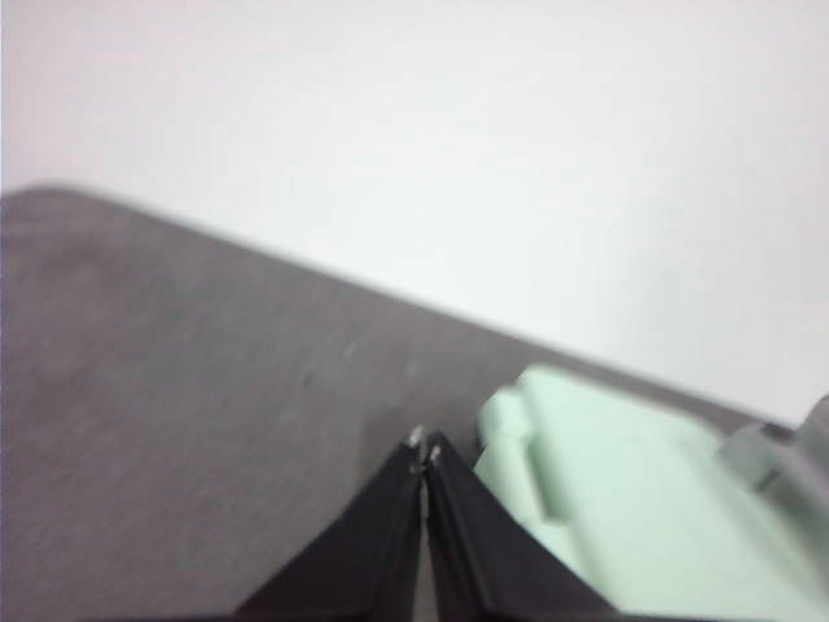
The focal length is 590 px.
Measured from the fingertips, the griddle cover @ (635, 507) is 223 millimetres away.
